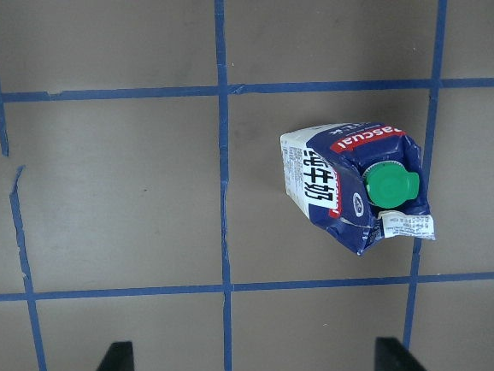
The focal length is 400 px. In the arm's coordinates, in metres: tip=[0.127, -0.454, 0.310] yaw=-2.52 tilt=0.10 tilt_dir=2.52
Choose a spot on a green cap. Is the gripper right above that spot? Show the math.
Green cap: at (392, 185)
Spot straight below the gripper: (224, 200)
Offset right in the picture ≈ 0.111 m
Offset up in the picture ≈ 0.045 m
Picture right, in the arm's axes = (cos(yaw), sin(yaw)) = (cos(-2.52), sin(-2.52)) = (-0.813, -0.582)
Picture up, in the arm's axes = (-sin(yaw), cos(yaw)) = (0.582, -0.813)
Move = offset right * picture right + offset up * picture up = 0.111 * (-0.813, -0.582) + 0.045 * (0.582, -0.813) = (-0.064, -0.101) m
Goal = tip + move = (0.127, -0.454) + (-0.064, -0.101) = (0.063, -0.555) m
Length of the move = sqrt((-0.064)^2 + (-0.101)^2) = 0.120 m
Lined up (within 0.02 m)? 0.120 >= 0.02, so no
